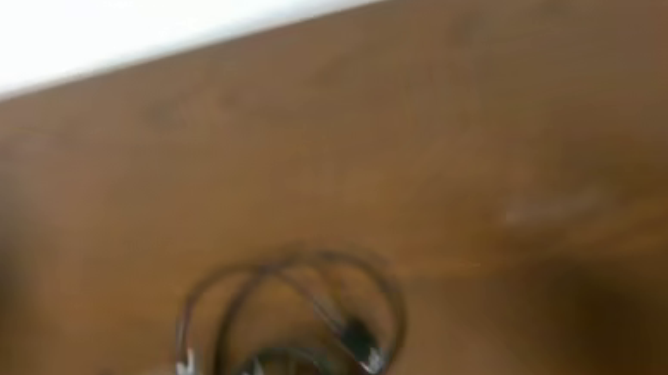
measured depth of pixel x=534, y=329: 34.2cm
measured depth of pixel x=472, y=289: 37.2cm
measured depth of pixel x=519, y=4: 53.1cm
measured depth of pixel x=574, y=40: 48.0cm
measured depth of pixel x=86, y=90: 68.2cm
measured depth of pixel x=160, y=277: 47.1cm
